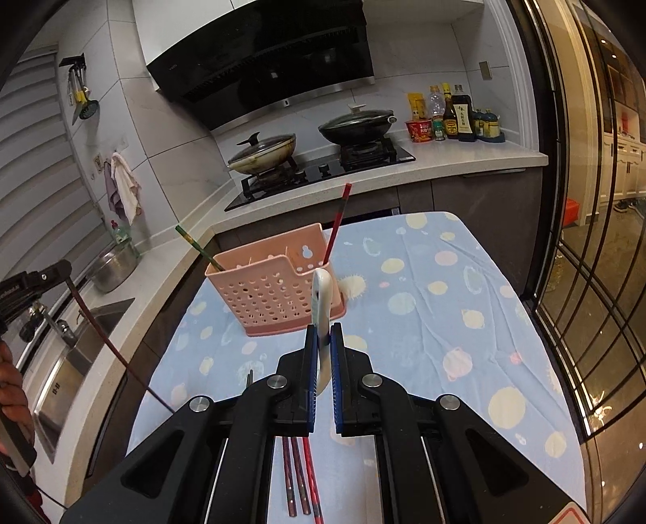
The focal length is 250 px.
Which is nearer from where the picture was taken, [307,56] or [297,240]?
[297,240]

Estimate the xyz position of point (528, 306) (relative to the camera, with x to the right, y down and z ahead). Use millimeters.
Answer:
(1090, 191, 1004)

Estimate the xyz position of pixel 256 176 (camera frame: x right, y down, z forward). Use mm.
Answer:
(-307, -426, 1046)

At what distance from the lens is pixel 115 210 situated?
2.486 ft

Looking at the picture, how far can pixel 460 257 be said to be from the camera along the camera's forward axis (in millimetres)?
429

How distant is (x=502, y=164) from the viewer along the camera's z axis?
635 millimetres

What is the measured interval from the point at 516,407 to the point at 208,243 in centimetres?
95.2

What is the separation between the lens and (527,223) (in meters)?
0.766

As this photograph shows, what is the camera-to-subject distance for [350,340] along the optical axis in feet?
1.186

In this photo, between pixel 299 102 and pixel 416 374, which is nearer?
pixel 416 374

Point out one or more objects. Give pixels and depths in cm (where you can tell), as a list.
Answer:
- green chopstick (196,244): 35.7 cm
- red chopstick (339,216): 31.1 cm
- blue spotted tablecloth (436,298): 37.0 cm
- white ceramic spoon (322,298)
- dark maroon chopstick (109,339)
- pink perforated utensil holder (271,290): 36.1 cm

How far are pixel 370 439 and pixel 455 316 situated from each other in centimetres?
21.2

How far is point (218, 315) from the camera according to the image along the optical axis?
495mm

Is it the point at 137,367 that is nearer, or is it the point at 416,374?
the point at 416,374

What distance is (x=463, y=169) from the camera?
671mm

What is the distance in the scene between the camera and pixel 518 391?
0.685 feet

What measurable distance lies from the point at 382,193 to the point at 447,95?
26.03 inches

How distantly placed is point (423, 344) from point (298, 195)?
629 mm
